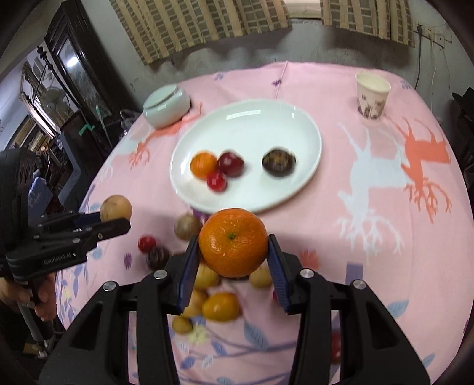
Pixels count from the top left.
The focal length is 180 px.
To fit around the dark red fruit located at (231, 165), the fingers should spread 4.1 cm.
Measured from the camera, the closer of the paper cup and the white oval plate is the paper cup.
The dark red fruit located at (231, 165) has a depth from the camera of 26.1 cm.
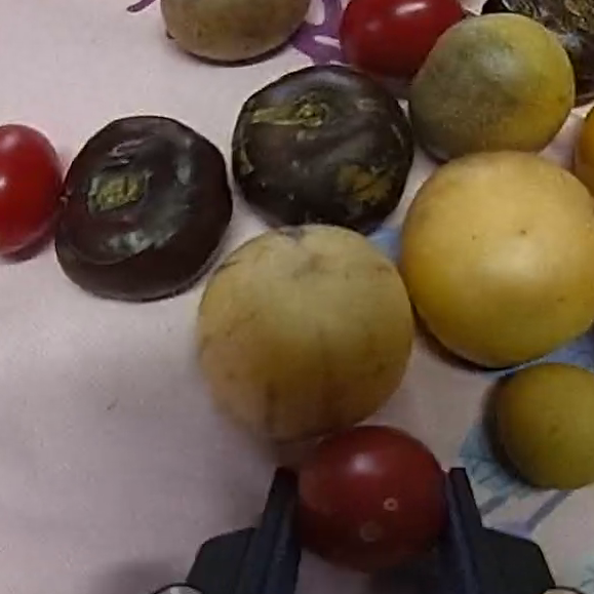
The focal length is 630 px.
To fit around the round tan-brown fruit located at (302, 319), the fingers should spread 3.9 cm.
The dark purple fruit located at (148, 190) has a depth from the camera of 12.6 cm.
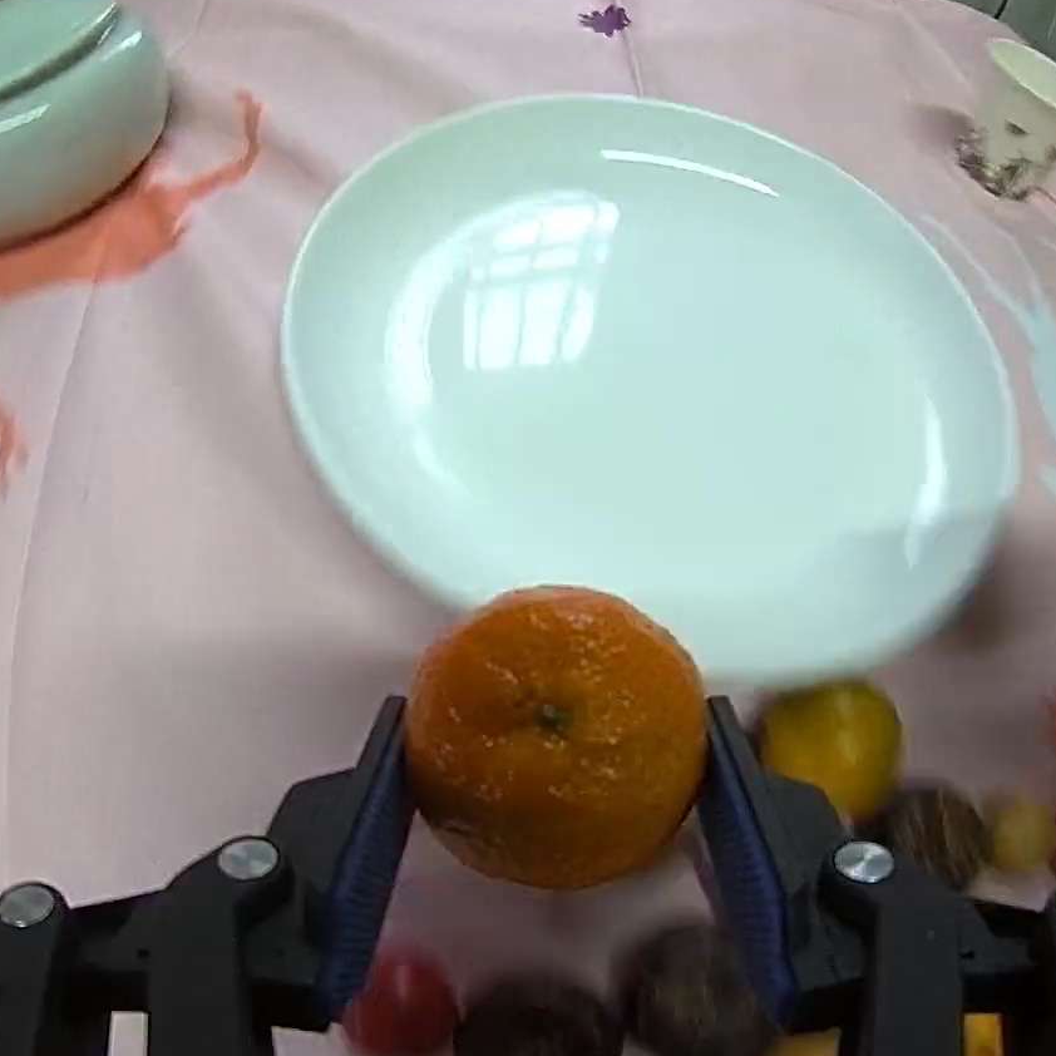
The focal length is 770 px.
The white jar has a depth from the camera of 22.2 cm.
